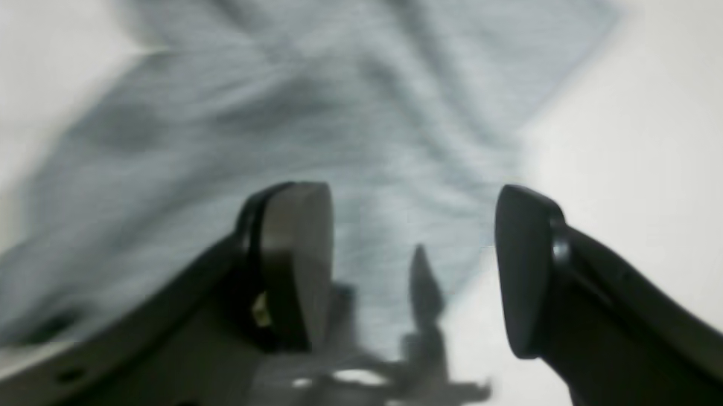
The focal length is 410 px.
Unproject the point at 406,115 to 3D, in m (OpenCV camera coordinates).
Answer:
(0.027, -0.050, 0.240)

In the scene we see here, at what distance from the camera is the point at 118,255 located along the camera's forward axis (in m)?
0.215

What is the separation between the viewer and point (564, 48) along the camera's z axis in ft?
0.848

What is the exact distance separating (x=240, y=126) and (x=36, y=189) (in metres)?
0.098

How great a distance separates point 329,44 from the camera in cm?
23.7

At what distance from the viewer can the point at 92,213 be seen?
0.215 meters

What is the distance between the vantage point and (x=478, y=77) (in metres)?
0.248

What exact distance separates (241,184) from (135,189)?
5.0cm

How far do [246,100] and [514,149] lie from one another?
0.157 meters

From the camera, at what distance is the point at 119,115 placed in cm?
21.9

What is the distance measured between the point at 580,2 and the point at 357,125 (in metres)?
0.173

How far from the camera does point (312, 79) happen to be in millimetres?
234

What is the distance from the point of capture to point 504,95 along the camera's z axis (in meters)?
0.250

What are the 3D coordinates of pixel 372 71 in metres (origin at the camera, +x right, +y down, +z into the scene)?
(0.007, -0.075, 0.239)

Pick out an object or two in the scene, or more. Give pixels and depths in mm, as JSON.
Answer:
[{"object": "cloth", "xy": [348, 96], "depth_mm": 236}]
